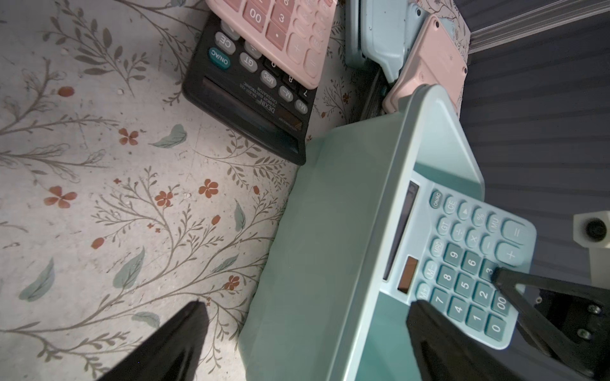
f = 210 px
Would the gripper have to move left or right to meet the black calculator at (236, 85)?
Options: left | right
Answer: left
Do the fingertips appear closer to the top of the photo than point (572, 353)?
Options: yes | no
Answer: yes
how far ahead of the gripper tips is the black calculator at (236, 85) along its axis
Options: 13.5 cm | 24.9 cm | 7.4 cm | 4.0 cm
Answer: 13.5 cm
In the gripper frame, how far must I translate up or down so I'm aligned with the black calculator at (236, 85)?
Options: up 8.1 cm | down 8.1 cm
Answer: up 8.1 cm
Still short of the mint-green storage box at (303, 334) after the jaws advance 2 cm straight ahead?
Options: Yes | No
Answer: Yes
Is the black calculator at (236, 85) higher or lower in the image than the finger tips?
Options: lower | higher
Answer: higher
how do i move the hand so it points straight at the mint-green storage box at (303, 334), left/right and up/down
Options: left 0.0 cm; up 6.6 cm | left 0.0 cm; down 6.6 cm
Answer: left 0.0 cm; down 6.6 cm
